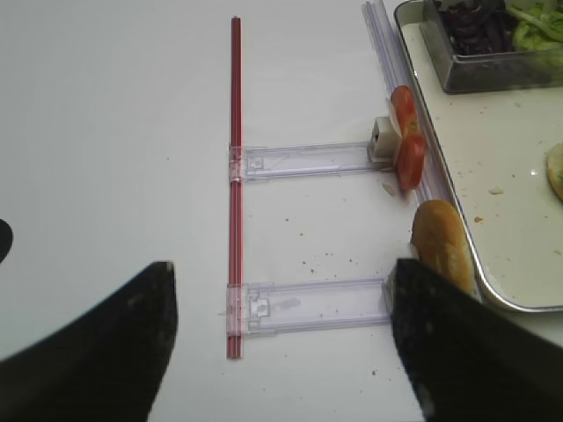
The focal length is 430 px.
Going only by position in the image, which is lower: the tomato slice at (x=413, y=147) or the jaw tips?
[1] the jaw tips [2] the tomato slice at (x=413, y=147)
1
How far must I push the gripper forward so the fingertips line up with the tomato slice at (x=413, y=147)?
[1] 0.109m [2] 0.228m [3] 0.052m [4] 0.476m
2
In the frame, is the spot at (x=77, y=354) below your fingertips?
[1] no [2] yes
2
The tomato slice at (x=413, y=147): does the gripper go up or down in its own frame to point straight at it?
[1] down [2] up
1
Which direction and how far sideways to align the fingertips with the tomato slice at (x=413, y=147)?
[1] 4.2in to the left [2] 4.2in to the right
2
